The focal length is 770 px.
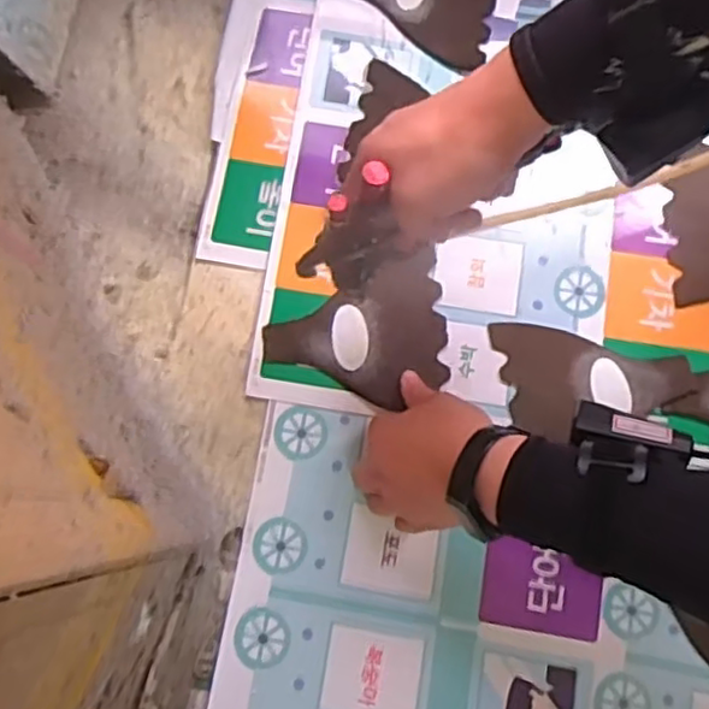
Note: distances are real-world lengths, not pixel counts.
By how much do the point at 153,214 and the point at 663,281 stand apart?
1.318 feet

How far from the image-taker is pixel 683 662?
0.548 metres

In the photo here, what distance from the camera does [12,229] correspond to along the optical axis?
47.9 cm

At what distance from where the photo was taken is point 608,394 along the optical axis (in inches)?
22.86

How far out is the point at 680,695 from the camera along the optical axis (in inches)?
21.59

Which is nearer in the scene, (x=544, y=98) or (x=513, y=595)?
(x=544, y=98)

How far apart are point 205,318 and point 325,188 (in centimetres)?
13.9

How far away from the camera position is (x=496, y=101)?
1.216ft

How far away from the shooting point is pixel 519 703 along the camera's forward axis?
54.8cm

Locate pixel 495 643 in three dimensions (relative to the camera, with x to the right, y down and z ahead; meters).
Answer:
(0.100, 0.204, 0.555)

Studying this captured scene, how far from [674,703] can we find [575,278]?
1.015ft

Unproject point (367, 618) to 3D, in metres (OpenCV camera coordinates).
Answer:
(0.009, 0.186, 0.553)

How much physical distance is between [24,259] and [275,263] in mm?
187

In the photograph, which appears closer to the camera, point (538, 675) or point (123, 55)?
point (538, 675)

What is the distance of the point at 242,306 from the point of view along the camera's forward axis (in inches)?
22.84

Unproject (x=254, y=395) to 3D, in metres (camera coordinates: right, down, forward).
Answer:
(-0.074, 0.030, 0.572)

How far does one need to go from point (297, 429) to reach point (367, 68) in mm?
298

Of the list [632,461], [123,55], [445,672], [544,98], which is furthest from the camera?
[123,55]

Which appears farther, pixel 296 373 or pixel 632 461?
pixel 296 373

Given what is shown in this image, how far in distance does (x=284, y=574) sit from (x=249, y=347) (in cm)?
16.8

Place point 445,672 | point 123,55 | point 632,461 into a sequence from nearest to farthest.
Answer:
point 632,461, point 445,672, point 123,55

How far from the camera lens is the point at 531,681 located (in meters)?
0.551

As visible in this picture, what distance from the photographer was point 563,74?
0.353 meters
